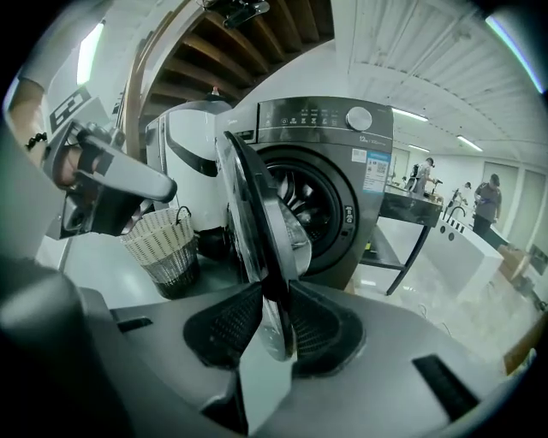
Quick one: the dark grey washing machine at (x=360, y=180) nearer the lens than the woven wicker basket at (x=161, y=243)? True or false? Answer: True
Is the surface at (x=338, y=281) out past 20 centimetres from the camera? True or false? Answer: True
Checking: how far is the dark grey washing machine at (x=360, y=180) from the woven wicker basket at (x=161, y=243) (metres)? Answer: Approximately 0.786 metres.
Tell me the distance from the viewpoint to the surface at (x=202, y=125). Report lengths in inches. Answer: I'd say 23.1 inches.
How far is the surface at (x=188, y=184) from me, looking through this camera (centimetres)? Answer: Close to 66.7 centimetres.
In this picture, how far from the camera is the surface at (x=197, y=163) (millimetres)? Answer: Its depth is about 642 millimetres.
